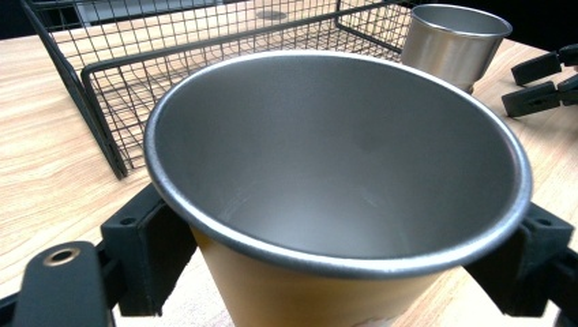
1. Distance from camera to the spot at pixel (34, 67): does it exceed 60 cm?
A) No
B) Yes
A
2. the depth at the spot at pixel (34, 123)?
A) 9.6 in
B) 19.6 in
A
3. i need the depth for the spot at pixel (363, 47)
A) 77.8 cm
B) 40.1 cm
B
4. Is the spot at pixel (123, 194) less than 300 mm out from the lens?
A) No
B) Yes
B
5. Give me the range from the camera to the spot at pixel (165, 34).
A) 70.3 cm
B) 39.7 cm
B
